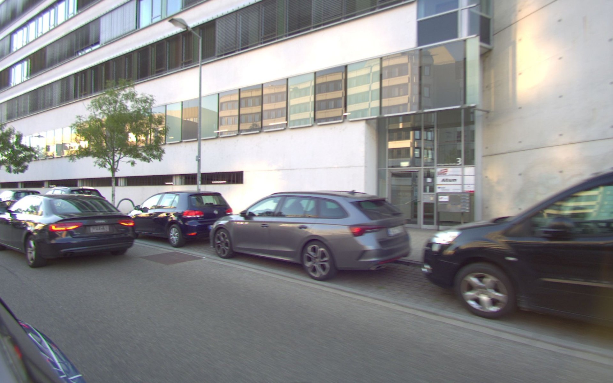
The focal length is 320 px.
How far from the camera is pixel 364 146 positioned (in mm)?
11967

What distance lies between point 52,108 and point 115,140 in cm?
1820

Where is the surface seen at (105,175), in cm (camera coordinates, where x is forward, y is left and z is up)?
(2129, 1312, 98)

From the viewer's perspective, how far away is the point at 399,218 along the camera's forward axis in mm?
5186

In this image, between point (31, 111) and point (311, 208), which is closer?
point (311, 208)

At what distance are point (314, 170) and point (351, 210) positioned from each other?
803cm

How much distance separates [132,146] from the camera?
12.3m

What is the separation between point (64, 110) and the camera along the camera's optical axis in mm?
24416

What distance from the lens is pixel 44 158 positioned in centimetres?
2598

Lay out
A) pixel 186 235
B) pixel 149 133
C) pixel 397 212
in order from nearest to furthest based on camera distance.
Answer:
pixel 397 212
pixel 186 235
pixel 149 133

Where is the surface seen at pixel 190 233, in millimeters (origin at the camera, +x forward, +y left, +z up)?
(8077, 2831, -1054)

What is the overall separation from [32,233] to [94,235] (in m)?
1.60

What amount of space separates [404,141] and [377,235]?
42.3 feet

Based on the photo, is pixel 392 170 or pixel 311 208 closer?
pixel 311 208

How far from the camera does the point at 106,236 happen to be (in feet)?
19.4

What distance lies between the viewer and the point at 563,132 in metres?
8.67

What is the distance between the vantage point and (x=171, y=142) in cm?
1763

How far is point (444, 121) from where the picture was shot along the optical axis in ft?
51.5

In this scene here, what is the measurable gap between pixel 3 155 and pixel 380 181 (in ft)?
84.6

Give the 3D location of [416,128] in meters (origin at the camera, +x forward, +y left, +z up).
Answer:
(13.54, -4.87, 2.54)

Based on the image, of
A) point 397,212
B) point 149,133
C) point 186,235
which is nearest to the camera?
point 397,212

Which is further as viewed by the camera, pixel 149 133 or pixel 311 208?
pixel 149 133

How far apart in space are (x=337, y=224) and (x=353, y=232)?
0.38m
